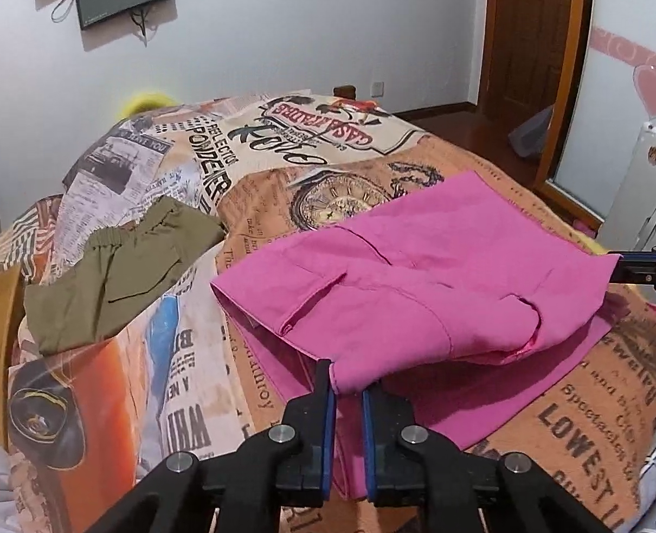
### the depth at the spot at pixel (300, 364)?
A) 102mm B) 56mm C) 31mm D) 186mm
D)

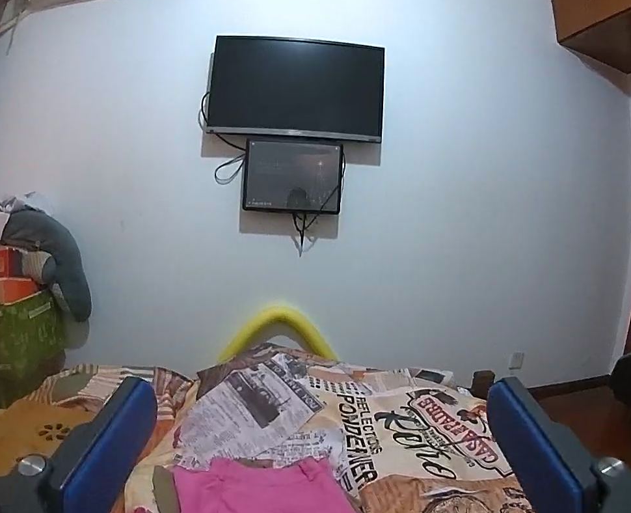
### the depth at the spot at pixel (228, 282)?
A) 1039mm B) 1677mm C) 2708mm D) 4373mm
B)

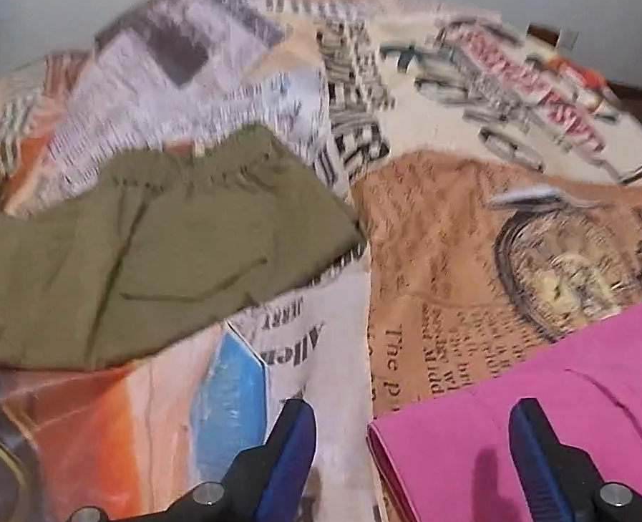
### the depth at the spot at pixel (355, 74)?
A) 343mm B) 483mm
B)

